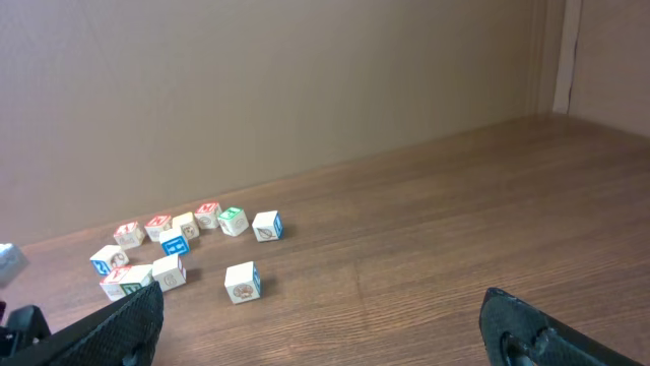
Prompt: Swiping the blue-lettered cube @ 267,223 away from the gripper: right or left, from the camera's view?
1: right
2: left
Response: 2: left

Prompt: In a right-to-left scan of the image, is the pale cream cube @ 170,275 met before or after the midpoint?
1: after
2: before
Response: 1: after

